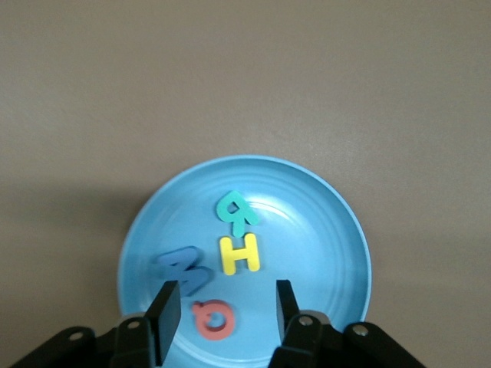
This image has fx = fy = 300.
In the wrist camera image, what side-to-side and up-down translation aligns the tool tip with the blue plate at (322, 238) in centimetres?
Move the gripper 7.5 cm to the right and 0.5 cm up.
